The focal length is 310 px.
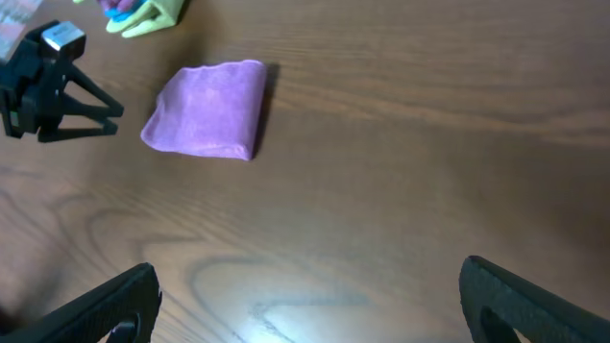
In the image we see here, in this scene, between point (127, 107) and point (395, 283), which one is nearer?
point (395, 283)

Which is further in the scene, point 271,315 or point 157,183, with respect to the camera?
point 157,183

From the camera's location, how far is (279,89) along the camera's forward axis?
40.2cm

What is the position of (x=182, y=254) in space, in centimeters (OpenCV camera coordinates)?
(-14.6, 9.8, 36.7)

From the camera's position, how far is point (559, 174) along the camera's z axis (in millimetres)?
261

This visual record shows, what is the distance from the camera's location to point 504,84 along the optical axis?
0.995ft

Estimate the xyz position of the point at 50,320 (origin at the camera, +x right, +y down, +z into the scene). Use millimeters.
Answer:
(-51, 30, 62)

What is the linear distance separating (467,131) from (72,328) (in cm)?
32.1

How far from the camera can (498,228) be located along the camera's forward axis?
0.264 meters

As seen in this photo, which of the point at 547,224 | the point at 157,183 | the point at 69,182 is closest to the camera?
the point at 547,224

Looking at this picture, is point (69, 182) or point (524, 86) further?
point (69, 182)

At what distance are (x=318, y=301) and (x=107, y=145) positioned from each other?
0.413m

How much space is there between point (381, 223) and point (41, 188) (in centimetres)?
55.5

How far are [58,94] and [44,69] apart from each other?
28mm

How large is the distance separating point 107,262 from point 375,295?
346 millimetres

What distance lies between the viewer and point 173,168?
0.420 meters

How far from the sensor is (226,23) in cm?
48.7

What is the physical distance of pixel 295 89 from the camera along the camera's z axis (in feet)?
1.288

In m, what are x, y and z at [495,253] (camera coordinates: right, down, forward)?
(0.158, 0.068, 0.258)

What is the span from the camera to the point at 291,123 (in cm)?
37.7

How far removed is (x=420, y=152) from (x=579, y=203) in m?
0.129

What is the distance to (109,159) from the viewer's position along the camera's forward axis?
1.555 feet

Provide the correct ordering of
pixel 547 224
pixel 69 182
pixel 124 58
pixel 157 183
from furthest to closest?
pixel 124 58 → pixel 69 182 → pixel 157 183 → pixel 547 224
